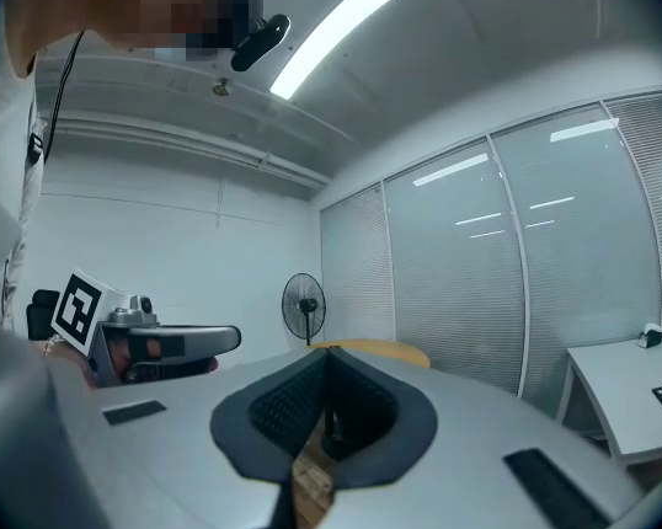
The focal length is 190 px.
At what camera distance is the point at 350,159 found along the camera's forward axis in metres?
2.19

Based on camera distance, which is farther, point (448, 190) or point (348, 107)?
point (348, 107)

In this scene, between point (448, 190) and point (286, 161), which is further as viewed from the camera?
point (286, 161)

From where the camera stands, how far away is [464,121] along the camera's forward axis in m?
1.15

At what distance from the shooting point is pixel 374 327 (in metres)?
1.83

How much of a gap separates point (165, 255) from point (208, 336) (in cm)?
208.8

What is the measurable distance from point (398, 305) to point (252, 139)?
2.68 m

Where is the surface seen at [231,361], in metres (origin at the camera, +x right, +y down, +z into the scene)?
(-1.093, 1.082, 1.804)

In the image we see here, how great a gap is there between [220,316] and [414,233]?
83.22 inches

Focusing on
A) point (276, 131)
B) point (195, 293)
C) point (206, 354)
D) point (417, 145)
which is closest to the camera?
point (206, 354)

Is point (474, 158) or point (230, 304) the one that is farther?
point (230, 304)

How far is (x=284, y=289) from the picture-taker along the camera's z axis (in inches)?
81.03

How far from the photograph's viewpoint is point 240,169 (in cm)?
211.6

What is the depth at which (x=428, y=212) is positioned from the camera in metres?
1.46

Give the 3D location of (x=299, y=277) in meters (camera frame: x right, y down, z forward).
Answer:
(-0.369, 0.154, 2.174)

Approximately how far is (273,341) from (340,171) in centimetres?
233.2

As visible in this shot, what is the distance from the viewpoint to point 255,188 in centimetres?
221.7

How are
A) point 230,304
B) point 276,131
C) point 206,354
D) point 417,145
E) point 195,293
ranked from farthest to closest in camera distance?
point 276,131
point 230,304
point 195,293
point 417,145
point 206,354

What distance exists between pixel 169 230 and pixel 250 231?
0.91m

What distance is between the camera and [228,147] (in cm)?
153.6

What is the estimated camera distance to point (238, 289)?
1956 mm

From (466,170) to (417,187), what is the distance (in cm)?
45.1

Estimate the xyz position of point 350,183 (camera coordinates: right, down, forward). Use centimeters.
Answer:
(23.8, -99.4, 217.9)
